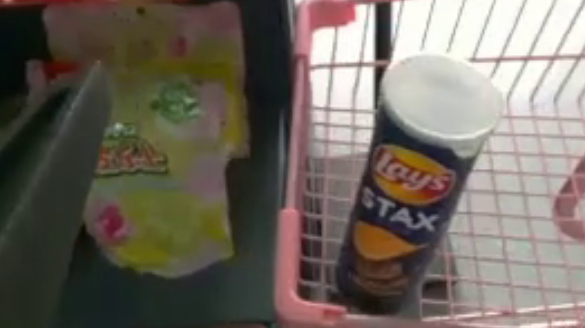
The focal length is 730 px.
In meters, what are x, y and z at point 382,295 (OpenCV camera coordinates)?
(0.063, 0.092, 0.520)

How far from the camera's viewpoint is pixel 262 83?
73.4 cm

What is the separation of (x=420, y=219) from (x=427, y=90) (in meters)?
0.09

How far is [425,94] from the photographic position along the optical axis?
402mm

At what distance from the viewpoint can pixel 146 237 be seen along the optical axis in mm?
664

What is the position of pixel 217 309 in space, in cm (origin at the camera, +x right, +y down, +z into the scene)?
(-6.7, 13.0, 67.3)

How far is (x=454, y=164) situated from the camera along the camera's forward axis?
40.1 cm

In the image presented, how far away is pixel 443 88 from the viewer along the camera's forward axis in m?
0.41

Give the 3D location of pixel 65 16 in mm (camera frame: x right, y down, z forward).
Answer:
(-198, -129, 639)

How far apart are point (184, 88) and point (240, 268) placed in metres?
0.20

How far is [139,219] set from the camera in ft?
2.14

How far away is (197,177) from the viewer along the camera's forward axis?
612 millimetres

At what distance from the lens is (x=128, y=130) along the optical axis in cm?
60.0

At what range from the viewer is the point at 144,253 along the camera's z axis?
677mm
